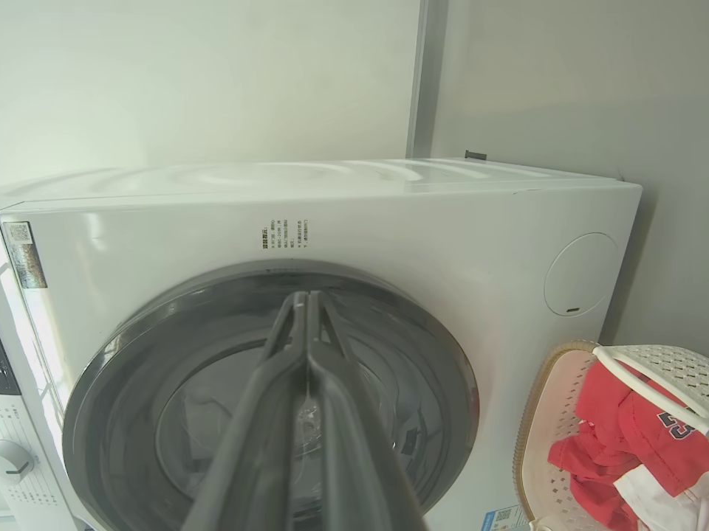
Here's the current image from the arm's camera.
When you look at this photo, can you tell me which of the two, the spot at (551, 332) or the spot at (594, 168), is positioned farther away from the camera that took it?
Measured from the camera, the farther of the spot at (551, 332) and the spot at (594, 168) is the spot at (594, 168).

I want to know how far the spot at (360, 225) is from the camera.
The depth of the spot at (360, 225) is 39.0 centimetres.

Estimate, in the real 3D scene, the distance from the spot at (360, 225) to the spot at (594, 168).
distance from the spot at (360, 225) to the spot at (594, 168) is roughly 39.3 centimetres

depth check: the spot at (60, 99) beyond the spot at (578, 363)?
yes

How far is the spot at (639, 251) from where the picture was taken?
Along the camera's viewing axis, the spot at (639, 251) is 50.1 centimetres out.

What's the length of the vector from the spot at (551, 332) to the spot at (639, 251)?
Straight-line distance, the spot at (551, 332) to the spot at (639, 251): 15.6 centimetres.

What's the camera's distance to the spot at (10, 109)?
The depth of the spot at (10, 109) is 74.1 centimetres.

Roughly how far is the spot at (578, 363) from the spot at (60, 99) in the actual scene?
The spot at (578, 363) and the spot at (60, 99) sit about 106.7 centimetres from each other.

